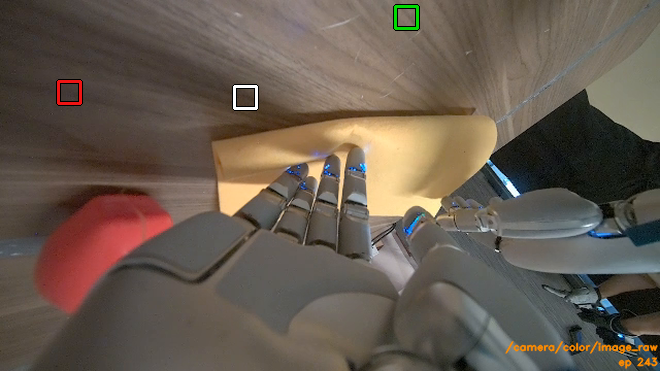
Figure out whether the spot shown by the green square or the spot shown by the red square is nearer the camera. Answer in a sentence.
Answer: Comparing the spot shown by the red square with the spot shown by the green square, the nearer to the camera is the spot shown by the red square.
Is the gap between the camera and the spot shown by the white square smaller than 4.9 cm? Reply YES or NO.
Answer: NO
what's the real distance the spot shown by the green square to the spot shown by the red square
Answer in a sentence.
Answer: The spot shown by the green square and the spot shown by the red square are 13.1 cm apart.
